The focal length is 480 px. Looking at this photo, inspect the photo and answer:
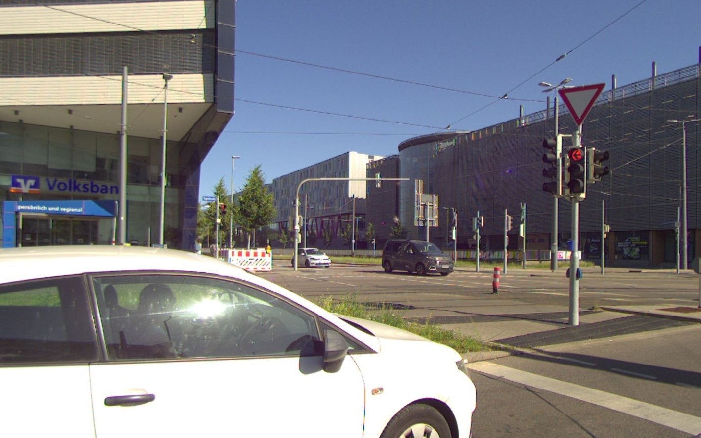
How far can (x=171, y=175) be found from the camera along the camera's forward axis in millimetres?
37142

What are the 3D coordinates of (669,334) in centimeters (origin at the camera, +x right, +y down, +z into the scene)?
(526, 184, 798)

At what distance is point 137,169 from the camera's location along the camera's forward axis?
3657 cm

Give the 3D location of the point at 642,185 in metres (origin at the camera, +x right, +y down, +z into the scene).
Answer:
(38.06, -4.12, 63.91)

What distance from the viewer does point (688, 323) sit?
9234 mm

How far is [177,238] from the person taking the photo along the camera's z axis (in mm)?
33461

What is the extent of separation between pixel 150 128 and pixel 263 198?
30.0ft

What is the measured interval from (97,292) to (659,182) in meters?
71.9

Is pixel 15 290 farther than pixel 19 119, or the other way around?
pixel 19 119

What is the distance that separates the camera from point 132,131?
31939 mm

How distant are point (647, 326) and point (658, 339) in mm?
1148

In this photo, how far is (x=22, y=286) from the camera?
1909mm

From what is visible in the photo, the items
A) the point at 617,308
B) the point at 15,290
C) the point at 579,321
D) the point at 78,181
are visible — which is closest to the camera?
the point at 15,290

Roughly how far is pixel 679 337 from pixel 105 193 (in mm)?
32719

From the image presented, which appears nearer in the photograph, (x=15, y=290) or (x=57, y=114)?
(x=15, y=290)

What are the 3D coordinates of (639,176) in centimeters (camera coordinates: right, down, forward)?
(3762, -523, 6411)

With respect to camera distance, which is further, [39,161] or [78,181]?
[39,161]

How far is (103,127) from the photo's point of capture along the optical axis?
31.0 metres

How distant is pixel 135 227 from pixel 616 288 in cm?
3238

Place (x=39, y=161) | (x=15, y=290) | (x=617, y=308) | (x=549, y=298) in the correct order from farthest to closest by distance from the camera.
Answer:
(x=39, y=161)
(x=549, y=298)
(x=617, y=308)
(x=15, y=290)

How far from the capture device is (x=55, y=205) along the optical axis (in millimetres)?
27876

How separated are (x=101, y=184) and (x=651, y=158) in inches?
2502

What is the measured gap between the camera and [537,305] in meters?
11.1
